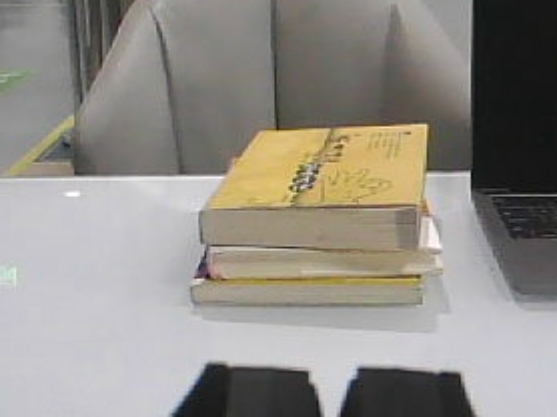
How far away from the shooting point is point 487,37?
2.656 feet

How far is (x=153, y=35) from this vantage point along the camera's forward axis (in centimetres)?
115.9

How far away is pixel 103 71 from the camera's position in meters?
1.137

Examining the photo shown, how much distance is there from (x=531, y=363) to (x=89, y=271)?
33.0cm

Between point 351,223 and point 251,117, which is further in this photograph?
point 251,117

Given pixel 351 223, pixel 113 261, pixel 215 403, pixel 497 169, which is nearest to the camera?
pixel 215 403

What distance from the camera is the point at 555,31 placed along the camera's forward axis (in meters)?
0.805

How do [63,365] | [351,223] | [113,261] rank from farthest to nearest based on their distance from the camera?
[113,261] > [351,223] > [63,365]

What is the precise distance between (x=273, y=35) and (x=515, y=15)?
466mm

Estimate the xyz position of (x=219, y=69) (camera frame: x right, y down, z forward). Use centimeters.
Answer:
(-7.1, -16.8, 118.9)

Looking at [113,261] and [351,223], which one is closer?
[351,223]

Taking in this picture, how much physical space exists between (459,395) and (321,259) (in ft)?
1.771

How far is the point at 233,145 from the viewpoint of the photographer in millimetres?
1199

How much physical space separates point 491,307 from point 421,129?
0.213 meters

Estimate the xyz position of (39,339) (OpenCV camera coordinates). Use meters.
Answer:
(-0.149, 0.082, 0.622)

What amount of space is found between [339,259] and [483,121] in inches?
9.75

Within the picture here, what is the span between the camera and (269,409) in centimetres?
10.7

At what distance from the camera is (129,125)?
3.661 ft

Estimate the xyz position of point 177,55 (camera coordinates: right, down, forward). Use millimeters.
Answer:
(-119, -180, 1166)

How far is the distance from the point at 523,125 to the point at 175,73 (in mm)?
483

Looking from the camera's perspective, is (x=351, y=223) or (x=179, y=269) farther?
(x=179, y=269)

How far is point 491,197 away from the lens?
32.40 inches

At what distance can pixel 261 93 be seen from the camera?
3.980 feet
